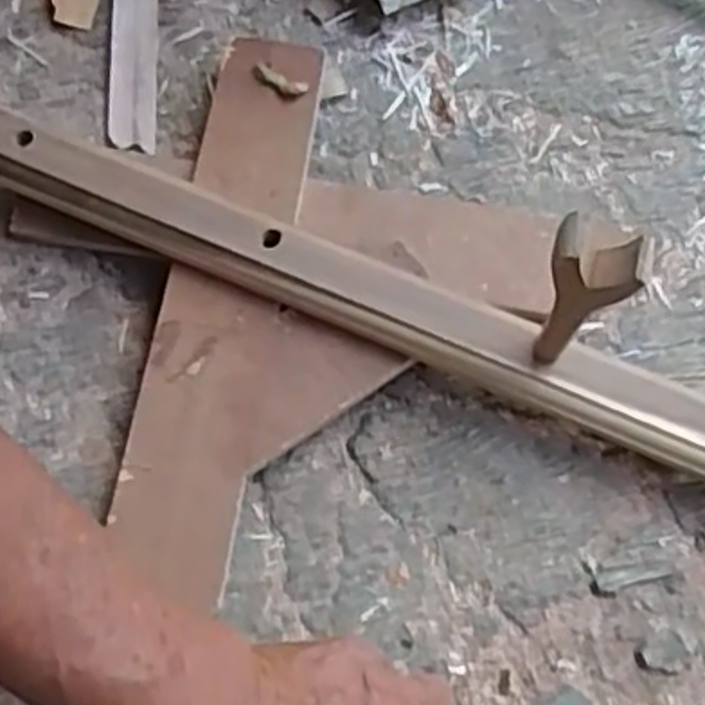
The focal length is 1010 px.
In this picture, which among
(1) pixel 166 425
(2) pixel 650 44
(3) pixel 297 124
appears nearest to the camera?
(1) pixel 166 425

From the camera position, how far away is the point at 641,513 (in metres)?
0.535

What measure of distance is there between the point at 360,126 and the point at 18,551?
36.8 cm

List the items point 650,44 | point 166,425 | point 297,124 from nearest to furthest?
1. point 166,425
2. point 297,124
3. point 650,44

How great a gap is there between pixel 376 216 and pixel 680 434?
196 mm

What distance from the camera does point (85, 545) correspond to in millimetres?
347

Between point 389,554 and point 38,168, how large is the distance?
274 millimetres

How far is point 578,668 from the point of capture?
51.4cm

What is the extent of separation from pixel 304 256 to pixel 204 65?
0.170 m

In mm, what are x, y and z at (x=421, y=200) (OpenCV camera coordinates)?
(40, -89, 586)

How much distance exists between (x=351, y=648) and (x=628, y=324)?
244 mm

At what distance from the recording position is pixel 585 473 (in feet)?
1.779

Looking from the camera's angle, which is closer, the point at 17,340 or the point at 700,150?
the point at 17,340

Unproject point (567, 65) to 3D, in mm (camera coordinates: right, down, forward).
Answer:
(137, -183, 633)

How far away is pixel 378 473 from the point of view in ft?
1.770

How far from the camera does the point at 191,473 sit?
50.8 centimetres

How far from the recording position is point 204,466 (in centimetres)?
51.0

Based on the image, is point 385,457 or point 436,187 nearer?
point 385,457

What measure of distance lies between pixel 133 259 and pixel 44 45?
6.53 inches

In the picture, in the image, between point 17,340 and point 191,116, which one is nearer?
point 17,340

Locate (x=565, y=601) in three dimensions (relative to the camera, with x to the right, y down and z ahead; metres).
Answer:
(0.104, 0.120, 0.520)

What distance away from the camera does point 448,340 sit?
1.702 feet

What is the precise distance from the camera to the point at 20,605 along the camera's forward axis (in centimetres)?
32.6
